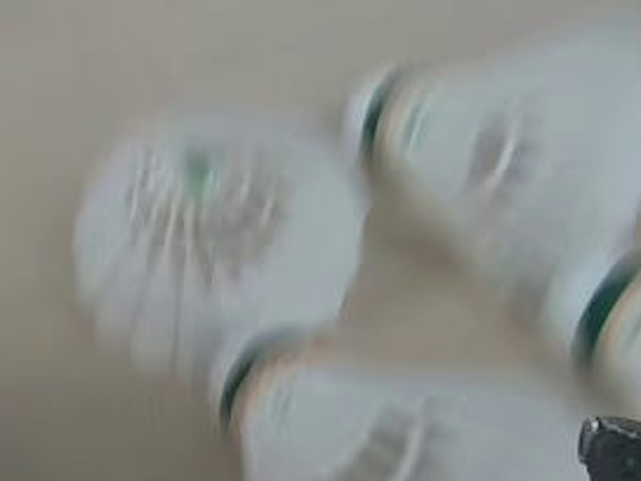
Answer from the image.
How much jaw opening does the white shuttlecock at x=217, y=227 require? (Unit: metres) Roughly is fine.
0.07 metres
